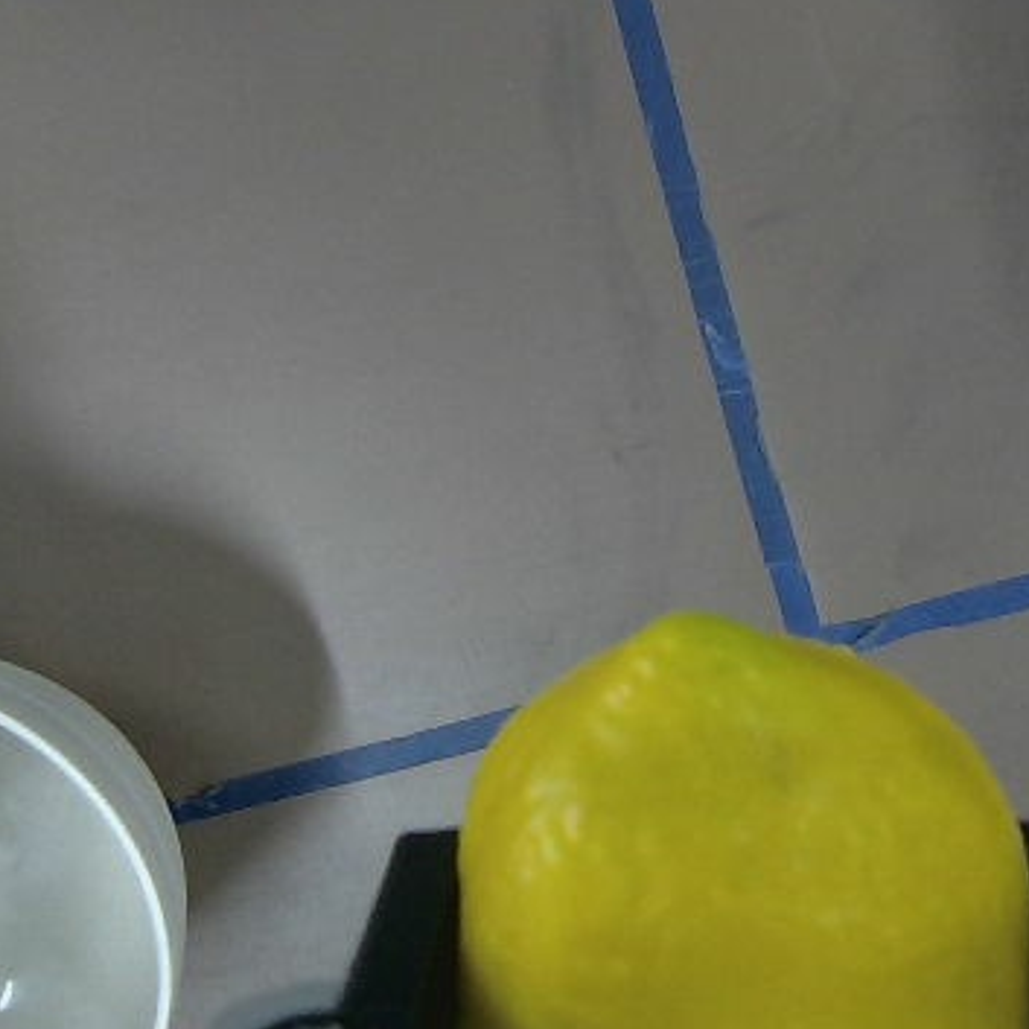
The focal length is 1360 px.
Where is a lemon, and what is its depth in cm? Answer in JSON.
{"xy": [750, 887], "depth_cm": 12.0}
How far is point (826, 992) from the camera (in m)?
0.117
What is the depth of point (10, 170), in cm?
36.9
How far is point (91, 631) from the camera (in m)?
0.391
